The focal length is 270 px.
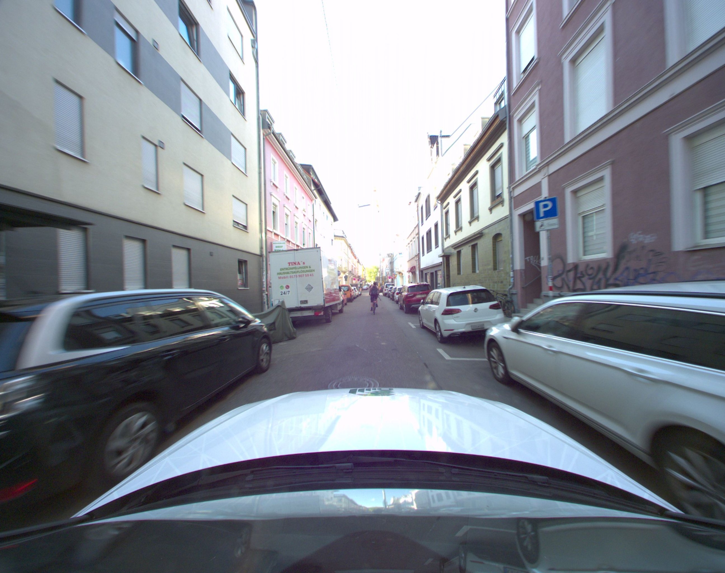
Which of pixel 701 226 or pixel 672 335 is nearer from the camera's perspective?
pixel 672 335

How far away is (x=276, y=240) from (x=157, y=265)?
9.64 m

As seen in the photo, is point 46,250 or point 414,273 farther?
point 414,273

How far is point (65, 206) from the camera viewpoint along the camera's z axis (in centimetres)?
558

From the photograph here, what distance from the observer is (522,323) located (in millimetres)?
3671

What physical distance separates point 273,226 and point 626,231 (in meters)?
17.5

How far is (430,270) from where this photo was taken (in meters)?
26.2

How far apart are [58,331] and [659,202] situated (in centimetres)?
880

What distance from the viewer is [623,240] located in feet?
19.7

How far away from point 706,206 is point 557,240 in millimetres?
3427

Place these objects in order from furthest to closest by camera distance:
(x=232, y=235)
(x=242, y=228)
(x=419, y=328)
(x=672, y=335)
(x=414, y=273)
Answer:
1. (x=414, y=273)
2. (x=242, y=228)
3. (x=232, y=235)
4. (x=419, y=328)
5. (x=672, y=335)

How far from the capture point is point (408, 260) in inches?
1658

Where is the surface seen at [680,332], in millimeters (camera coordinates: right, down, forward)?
(2100, 316, 1818)

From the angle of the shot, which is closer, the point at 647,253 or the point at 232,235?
the point at 647,253

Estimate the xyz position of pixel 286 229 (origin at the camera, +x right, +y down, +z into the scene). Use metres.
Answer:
(-6.17, -4.16, 20.49)

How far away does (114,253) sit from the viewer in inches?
260

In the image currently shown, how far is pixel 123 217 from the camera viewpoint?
22.4 ft

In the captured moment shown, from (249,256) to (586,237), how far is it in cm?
1372

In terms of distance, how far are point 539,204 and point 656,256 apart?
7.75 ft

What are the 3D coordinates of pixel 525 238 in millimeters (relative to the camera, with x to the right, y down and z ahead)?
(6083, -1778, 10452)

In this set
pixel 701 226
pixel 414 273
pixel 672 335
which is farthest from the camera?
pixel 414 273

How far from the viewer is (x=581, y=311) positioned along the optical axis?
2.72m

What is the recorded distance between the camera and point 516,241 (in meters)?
10.6
